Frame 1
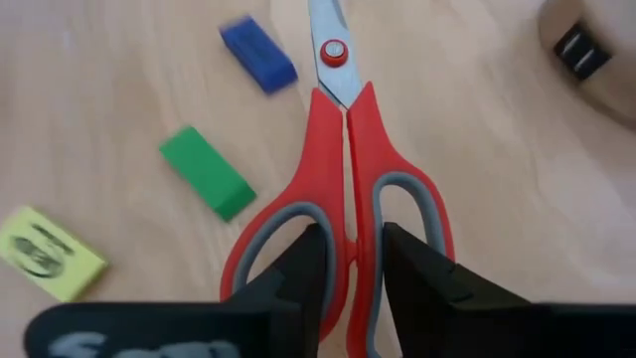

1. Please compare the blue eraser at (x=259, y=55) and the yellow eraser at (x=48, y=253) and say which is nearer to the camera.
the yellow eraser
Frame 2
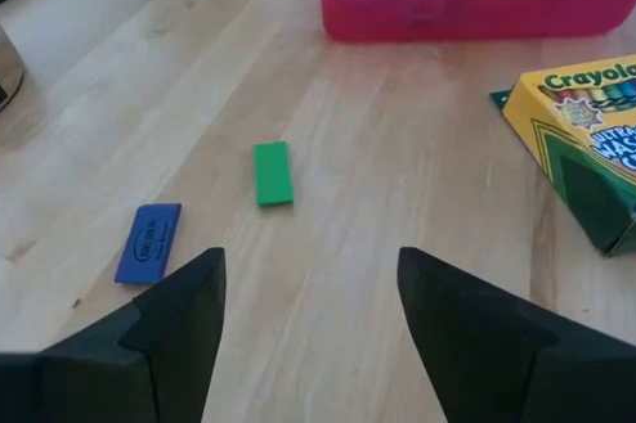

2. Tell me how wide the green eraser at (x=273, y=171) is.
approximately 0.8 inches
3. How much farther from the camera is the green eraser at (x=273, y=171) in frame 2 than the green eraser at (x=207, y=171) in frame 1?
3.1 inches
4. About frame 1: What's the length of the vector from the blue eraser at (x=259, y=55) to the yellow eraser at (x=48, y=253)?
approximately 5.2 inches
